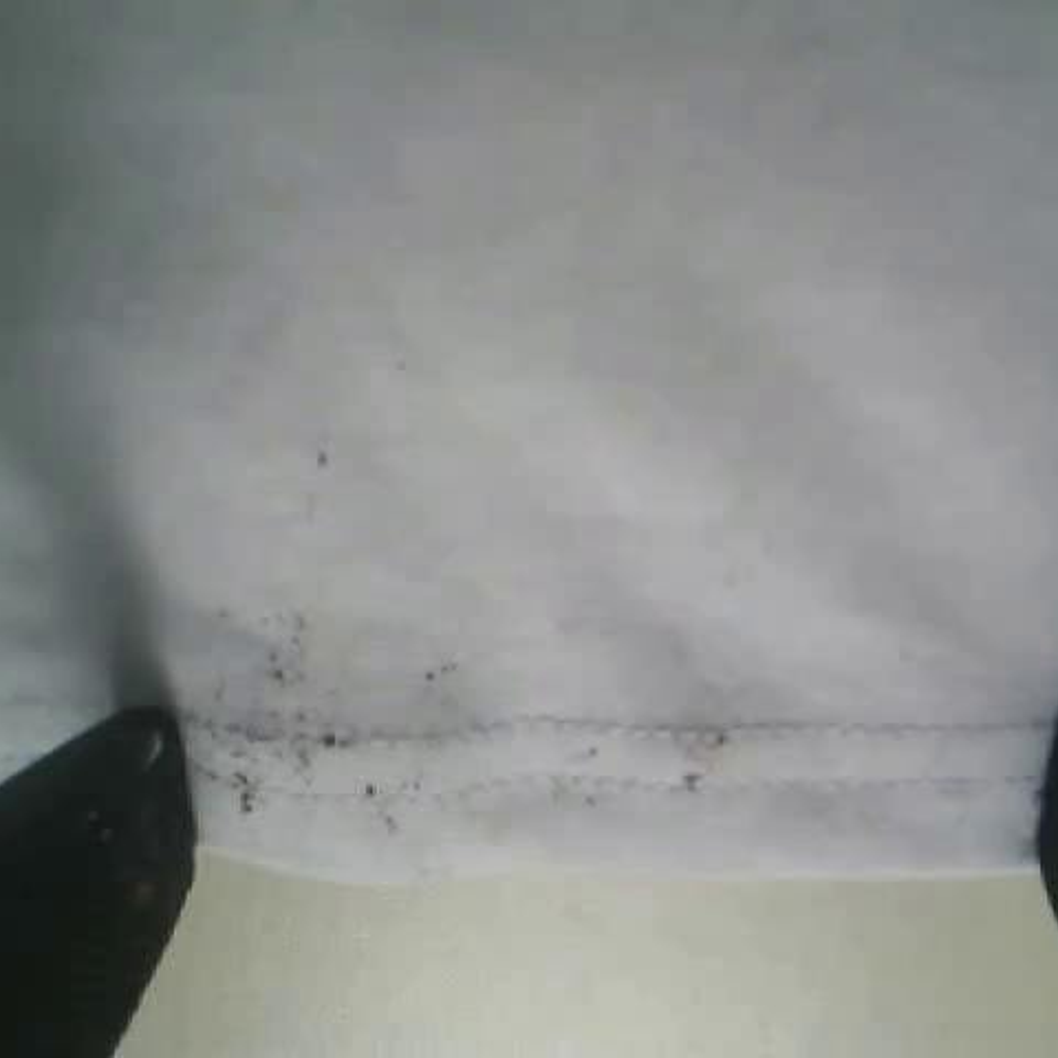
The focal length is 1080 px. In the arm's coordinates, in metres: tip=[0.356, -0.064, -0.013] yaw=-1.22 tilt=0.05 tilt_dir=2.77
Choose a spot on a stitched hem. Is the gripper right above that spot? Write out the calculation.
Stitched hem: pixel (638, 763)
Going straight down, the gripper lands at: (627, 789)
Gap right in the picture ≈ 0.001 m
Gap up in the picture ≈ 0.003 m
Picture right, in the arm's axes = (cos(yaw), sin(yaw)) = (cos(-1.22), sin(-1.22)) = (0.344, -0.939)
Picture up, in the arm's axes = (-sin(yaw), cos(yaw)) = (0.939, 0.344)
Move = gap right · picture right + gap up · picture up = 0.001 · (0.344, -0.939) + 0.003 · (0.939, 0.344) = (0.003, 0.000) m
Target = tip + move = (0.356, -0.064) + (0.003, 0.000) = (0.359, -0.064) m
Distance to move = √(0.003² + 0.000²) = 0.003 m
Lined up (within 0.02 m)? 0.003 < 0.02, so yes
